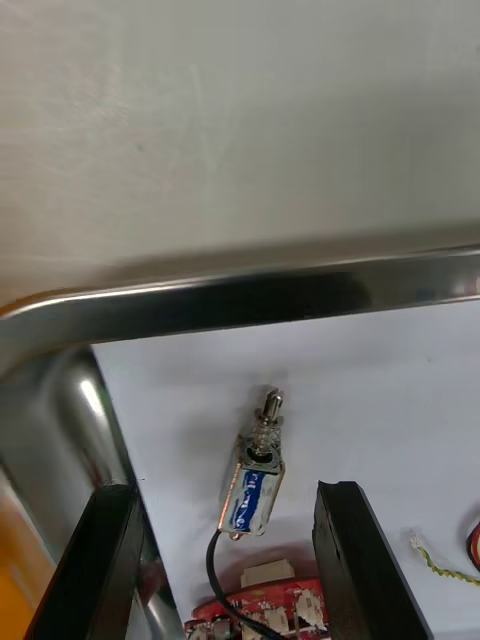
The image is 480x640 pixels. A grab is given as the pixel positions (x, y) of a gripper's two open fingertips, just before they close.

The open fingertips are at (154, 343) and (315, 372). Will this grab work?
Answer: No

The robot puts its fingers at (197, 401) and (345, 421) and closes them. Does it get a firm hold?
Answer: No

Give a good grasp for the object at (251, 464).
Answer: [[198, 447], [310, 462]]

